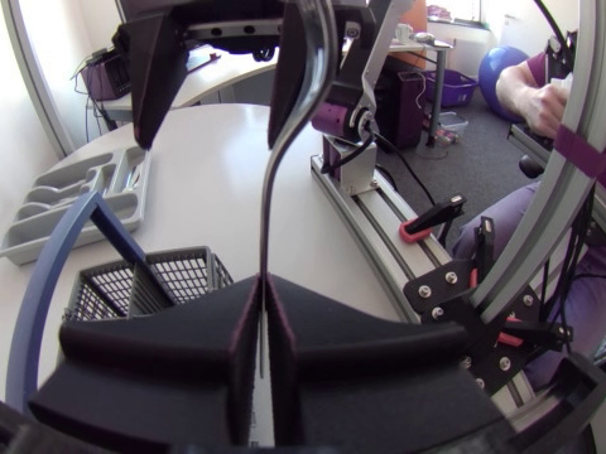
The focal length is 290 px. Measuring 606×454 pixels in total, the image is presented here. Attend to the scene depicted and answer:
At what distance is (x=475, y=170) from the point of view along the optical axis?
165.7 cm

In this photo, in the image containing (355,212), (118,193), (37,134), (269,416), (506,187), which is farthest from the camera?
(506,187)

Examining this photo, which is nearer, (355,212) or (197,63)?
(355,212)

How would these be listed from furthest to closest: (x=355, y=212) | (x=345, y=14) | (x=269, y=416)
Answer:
(x=355, y=212), (x=269, y=416), (x=345, y=14)

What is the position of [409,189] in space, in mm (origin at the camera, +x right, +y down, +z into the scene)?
(620, -203, 1563)

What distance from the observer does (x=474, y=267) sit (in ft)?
0.96

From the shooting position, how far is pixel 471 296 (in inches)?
8.67

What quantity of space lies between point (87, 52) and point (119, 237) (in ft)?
6.71

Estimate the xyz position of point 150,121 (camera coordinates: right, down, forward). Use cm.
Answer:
(-7.1, -4.9, 11.4)

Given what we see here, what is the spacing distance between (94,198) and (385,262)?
297 mm

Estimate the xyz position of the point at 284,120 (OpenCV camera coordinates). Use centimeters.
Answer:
(-0.7, -4.5, 11.5)

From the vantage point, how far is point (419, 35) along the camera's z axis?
1.36 m

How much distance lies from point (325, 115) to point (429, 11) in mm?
3066

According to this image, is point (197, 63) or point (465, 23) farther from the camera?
point (465, 23)

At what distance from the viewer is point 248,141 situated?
0.60 m

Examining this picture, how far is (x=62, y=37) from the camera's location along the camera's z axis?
2.968 feet

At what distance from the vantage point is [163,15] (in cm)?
10.7

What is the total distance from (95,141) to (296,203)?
2.412 ft

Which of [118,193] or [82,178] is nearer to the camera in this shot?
[118,193]

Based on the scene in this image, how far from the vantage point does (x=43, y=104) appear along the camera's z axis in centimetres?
54.0

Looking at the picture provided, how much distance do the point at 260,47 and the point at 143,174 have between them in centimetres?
44.6

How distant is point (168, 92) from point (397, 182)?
1620 millimetres

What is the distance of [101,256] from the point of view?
0.39 m
